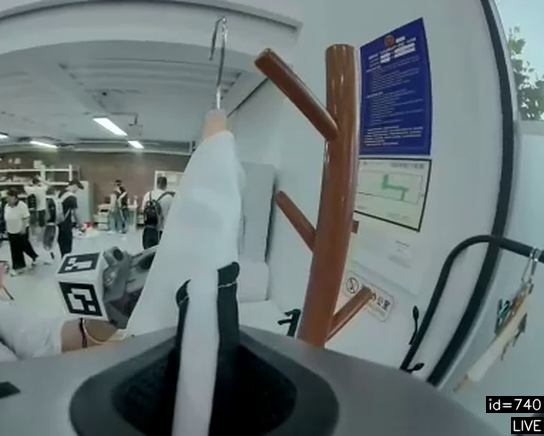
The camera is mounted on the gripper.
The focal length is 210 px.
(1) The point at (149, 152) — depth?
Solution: Looks like 431.2 cm.
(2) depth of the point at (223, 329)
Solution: The camera is 9.2 cm from the point at (223, 329).
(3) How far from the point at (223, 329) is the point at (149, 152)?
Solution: Close to 529.4 cm.
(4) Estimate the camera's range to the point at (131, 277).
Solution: 22.9 cm.
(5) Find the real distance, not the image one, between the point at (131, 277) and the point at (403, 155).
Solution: Roughly 79.7 cm in a straight line.
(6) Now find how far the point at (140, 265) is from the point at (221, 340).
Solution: It comes to 22.4 cm.
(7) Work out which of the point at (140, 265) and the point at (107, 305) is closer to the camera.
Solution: That would be the point at (107, 305).
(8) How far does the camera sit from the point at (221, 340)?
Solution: That's 9.0 cm.
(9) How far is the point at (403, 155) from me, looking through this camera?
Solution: About 67.0 cm.
